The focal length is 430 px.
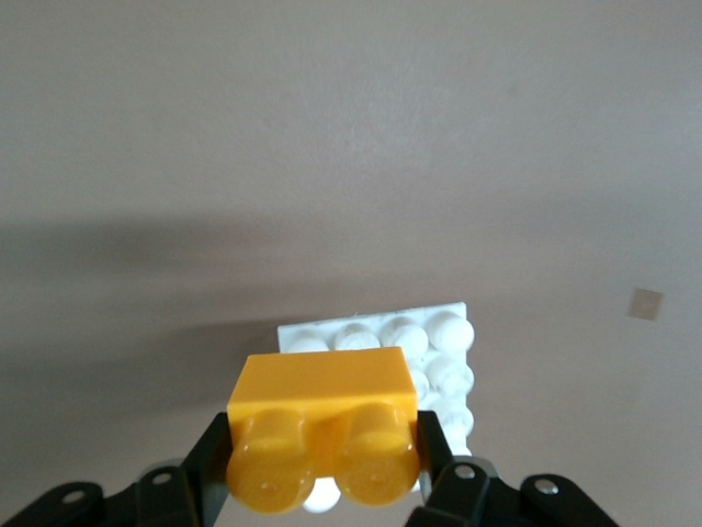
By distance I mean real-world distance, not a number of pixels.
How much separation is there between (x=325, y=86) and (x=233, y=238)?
10.5 centimetres

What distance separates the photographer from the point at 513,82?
27.2 centimetres

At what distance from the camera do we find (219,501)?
13.5 centimetres

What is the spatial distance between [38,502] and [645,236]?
0.377m

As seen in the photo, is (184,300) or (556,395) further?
(556,395)

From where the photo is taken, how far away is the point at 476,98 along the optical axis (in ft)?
0.880

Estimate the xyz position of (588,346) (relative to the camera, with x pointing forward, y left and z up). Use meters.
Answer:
(0.327, -0.181, -0.061)

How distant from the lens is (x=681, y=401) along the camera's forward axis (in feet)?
1.197

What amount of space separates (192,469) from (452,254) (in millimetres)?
210

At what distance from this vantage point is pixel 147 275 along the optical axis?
245mm

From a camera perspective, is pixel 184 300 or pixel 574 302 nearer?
pixel 184 300

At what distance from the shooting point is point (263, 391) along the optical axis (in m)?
0.142

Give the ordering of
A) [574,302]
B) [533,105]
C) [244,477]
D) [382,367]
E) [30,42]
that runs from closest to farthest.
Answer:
[244,477] → [382,367] → [30,42] → [533,105] → [574,302]

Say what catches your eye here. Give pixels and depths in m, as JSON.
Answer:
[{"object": "yellow block", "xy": [324, 423], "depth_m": 0.137}]

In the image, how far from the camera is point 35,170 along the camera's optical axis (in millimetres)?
222

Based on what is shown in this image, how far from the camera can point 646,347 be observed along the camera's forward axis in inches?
13.47

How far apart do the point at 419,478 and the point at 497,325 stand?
7.52 inches

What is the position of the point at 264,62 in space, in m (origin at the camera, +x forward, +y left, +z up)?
(0.238, 0.050, 0.116)
